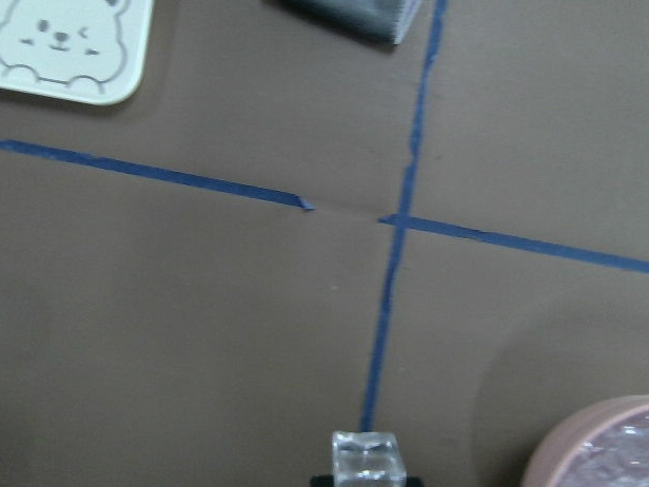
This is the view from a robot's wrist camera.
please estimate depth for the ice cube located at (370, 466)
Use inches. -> Roughly 6.3 in from the viewpoint.
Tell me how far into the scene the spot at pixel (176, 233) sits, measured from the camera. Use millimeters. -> The spot at pixel (176, 233) sits about 403 mm away.
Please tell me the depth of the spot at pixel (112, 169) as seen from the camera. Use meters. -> I'd say 0.405 m.
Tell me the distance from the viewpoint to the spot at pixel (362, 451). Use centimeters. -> Roughly 16.4 cm from the viewpoint.
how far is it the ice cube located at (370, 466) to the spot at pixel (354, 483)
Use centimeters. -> About 0.8 cm, straight-line.
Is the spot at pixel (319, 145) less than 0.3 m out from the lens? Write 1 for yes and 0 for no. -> 0
